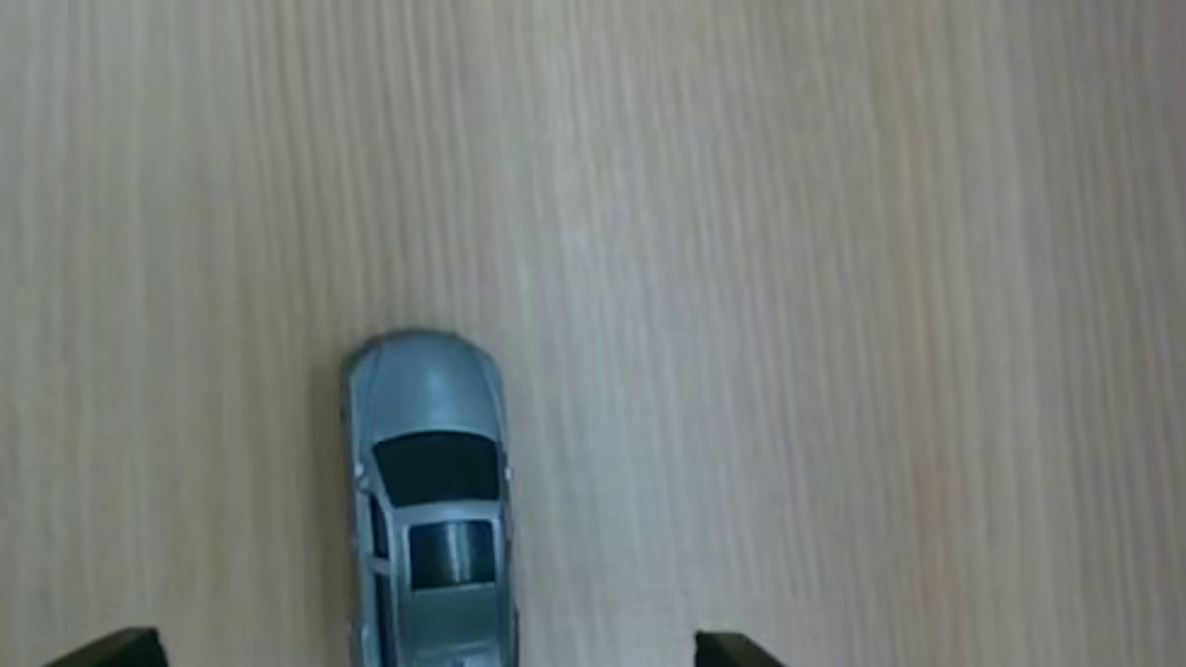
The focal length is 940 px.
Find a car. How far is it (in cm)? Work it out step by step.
Position in the image: (430, 539)
Edge pixels: (354, 539), (511, 534)
Size in pixels = √((511 - 354)² + (539 - 534)²) = 157 px
Actual size ≈ 2.5 cm
Depth = focal length · actual size / size in pixels = 940 · 2.5 / 157 = 15.0 cm
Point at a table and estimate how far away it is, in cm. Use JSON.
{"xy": [847, 183], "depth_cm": 19.9}
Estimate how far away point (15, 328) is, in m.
0.150
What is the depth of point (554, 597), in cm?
17.6
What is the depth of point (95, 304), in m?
0.154
